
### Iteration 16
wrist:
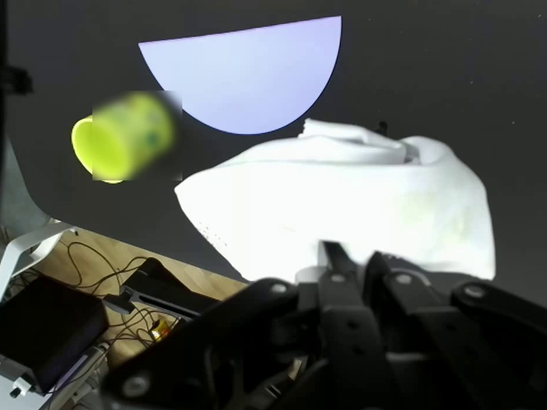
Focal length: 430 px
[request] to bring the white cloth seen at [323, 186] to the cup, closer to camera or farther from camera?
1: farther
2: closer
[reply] 1
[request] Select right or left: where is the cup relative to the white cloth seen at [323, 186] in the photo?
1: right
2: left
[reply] 2

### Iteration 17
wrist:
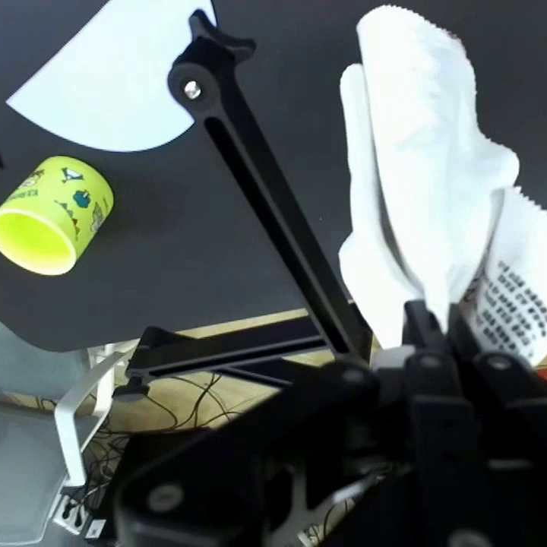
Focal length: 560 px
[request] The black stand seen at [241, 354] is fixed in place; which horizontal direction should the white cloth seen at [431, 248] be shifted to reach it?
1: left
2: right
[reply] 1
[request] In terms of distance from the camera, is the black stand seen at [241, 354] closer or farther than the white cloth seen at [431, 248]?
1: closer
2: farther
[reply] 2
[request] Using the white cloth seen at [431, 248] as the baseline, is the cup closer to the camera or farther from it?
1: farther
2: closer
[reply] 1
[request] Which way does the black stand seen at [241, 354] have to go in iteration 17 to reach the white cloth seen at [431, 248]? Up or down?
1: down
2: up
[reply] 2
